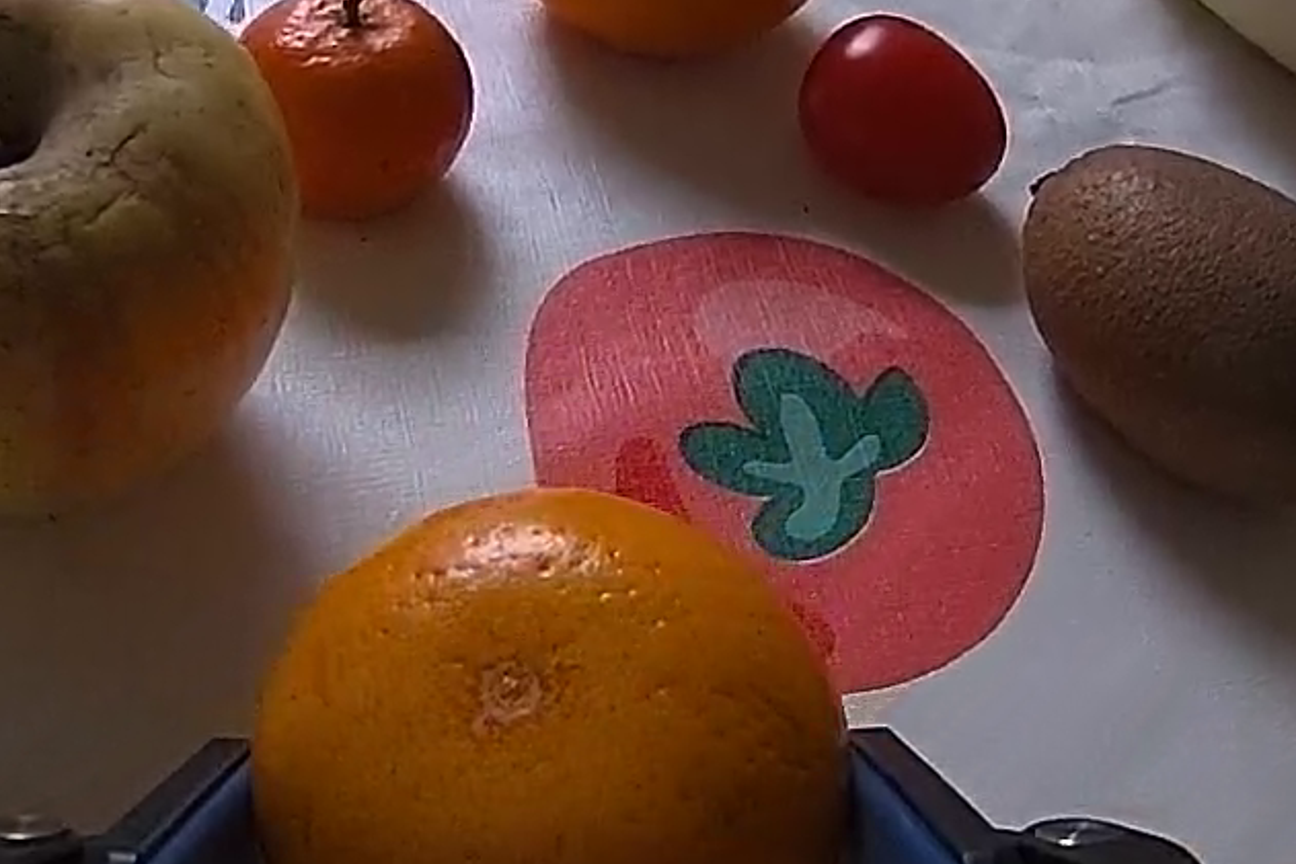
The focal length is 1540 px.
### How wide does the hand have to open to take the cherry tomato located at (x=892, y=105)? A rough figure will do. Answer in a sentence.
That'd be about 3 cm.

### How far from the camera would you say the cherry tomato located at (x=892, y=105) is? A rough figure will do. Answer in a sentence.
That's 24 cm.

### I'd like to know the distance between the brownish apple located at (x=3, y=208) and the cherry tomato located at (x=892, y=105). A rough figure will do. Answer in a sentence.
I'd say 15 cm.

